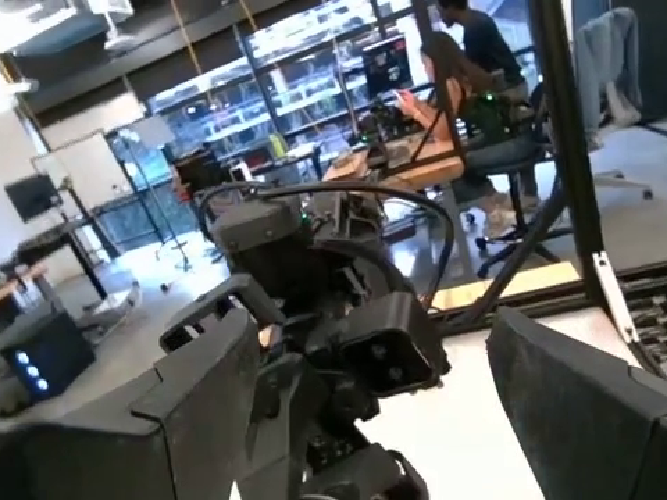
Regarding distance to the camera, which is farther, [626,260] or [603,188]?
[603,188]

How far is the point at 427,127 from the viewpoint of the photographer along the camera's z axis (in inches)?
94.22

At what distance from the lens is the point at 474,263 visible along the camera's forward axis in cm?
263.0

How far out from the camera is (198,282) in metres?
4.28

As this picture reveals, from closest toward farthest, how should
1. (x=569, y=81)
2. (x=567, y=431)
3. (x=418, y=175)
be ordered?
1. (x=567, y=431)
2. (x=569, y=81)
3. (x=418, y=175)

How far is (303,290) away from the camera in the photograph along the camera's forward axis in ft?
1.04

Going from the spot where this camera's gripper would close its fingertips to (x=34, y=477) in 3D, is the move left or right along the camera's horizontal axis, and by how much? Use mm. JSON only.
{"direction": "left", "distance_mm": 34}

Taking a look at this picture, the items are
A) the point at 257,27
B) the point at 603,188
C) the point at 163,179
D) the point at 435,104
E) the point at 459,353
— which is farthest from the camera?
the point at 163,179

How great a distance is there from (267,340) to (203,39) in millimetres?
4854

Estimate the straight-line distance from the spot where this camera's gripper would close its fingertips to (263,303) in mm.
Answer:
139

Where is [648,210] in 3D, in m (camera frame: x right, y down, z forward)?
(1.893, -0.238, 2.692)

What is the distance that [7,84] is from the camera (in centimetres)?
424.9

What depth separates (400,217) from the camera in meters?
3.27

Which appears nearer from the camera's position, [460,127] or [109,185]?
[460,127]

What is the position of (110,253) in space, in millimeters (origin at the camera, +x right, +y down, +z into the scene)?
(-2487, 40, 4975)

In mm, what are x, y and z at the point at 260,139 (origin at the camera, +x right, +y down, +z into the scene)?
(-721, -1088, 4439)

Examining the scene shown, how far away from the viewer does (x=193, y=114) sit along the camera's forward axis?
4685 millimetres

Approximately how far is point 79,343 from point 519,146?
333.9cm

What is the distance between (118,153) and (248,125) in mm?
1470

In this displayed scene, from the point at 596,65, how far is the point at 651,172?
3.554 ft

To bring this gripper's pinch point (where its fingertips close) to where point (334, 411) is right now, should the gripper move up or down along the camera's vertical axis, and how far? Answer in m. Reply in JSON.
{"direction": "down", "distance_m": 0.071}

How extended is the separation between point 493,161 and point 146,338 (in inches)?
112.14

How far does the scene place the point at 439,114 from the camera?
221.4 centimetres

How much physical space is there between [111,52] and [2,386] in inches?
128.93

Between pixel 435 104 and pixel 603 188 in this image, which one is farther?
pixel 603 188

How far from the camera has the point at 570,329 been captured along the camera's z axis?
30.47 inches

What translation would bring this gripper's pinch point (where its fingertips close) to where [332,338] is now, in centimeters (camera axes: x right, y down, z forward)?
(-1.0, 3.1, 15.3)
